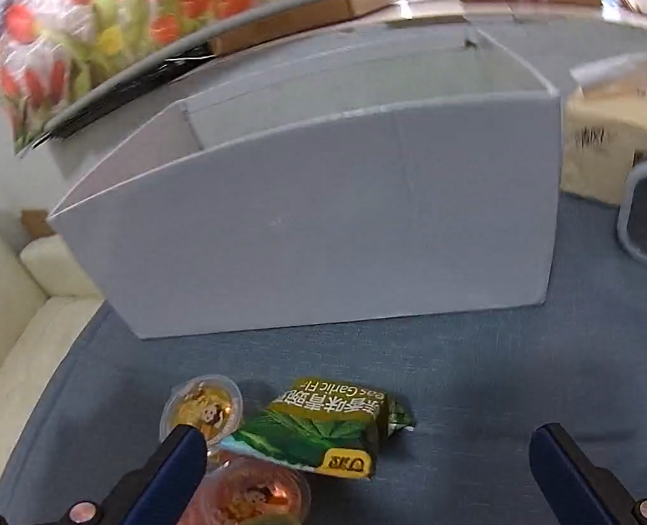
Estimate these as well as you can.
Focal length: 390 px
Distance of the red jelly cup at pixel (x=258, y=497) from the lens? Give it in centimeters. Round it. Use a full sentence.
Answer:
From the viewpoint of this photo, the red jelly cup at pixel (x=258, y=497) is 13 cm away.
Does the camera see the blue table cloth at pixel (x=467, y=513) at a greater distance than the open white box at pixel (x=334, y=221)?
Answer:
no
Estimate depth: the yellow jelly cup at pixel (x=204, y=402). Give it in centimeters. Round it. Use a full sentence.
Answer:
The yellow jelly cup at pixel (x=204, y=402) lies at roughly 17 cm from the camera.
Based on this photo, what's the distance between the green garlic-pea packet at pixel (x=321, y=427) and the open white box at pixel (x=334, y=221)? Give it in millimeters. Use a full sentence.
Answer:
The green garlic-pea packet at pixel (x=321, y=427) and the open white box at pixel (x=334, y=221) sit about 90 mm from each other.
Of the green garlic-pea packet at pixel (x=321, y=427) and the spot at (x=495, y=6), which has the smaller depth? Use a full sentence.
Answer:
For the green garlic-pea packet at pixel (x=321, y=427) versus the spot at (x=495, y=6), closer to the camera is the green garlic-pea packet at pixel (x=321, y=427).
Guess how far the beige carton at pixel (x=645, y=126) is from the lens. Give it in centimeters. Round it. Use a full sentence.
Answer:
Relative to the camera, the beige carton at pixel (x=645, y=126) sits at a depth of 18 cm.
